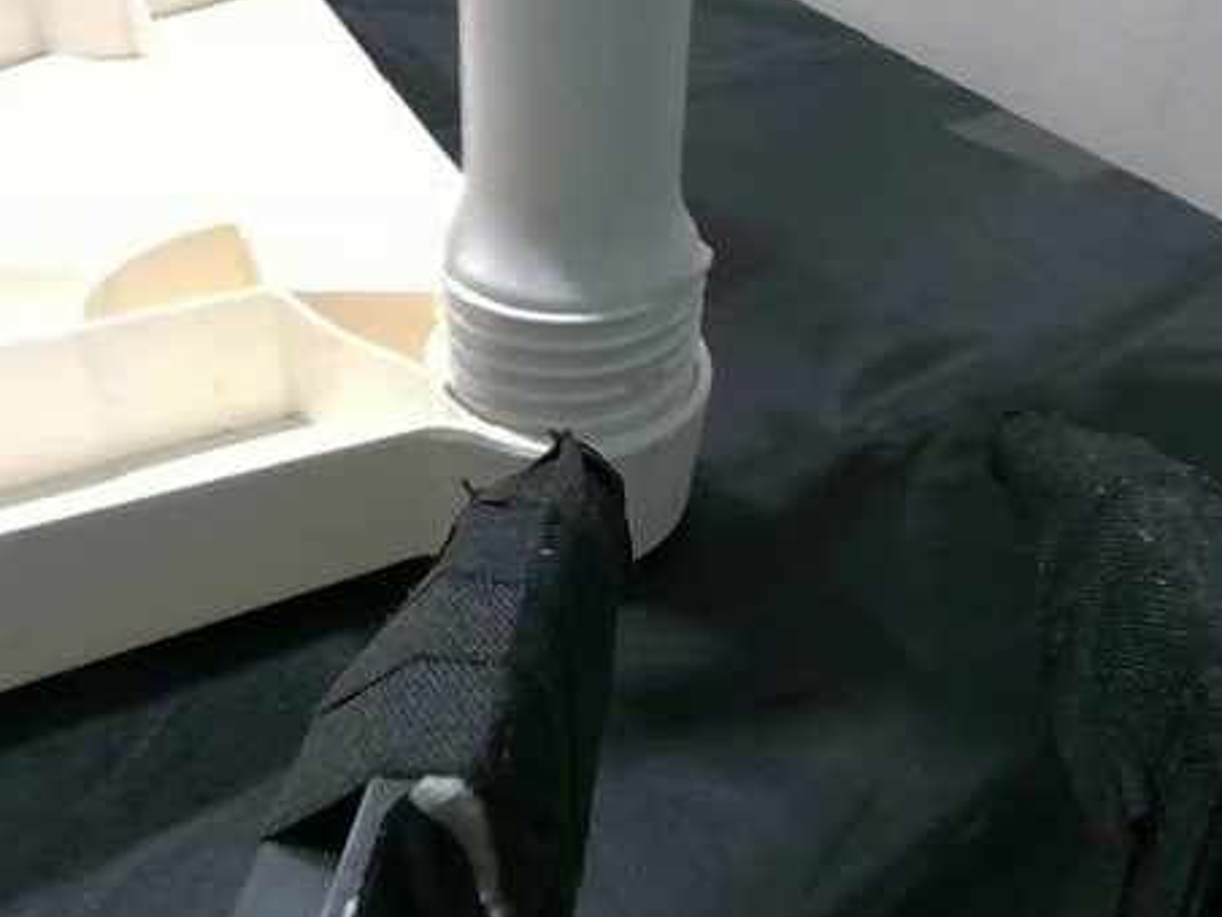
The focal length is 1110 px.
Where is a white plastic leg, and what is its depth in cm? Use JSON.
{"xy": [574, 258], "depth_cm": 18.2}
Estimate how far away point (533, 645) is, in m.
0.071
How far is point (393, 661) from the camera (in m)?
0.069
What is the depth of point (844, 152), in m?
0.419
